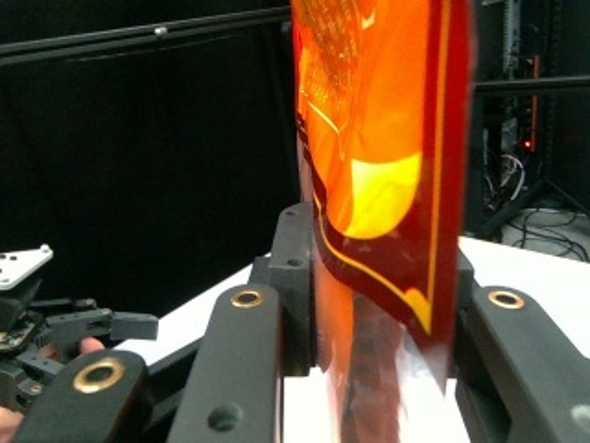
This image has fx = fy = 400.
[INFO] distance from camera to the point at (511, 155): 181.4 centimeters.
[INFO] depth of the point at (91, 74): 103.3 centimeters.
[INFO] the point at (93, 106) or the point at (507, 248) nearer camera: The point at (507, 248).
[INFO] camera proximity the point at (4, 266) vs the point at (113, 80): The point at (4, 266).
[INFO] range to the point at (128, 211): 112.6 centimeters.
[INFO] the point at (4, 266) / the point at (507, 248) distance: 53.1 centimeters.
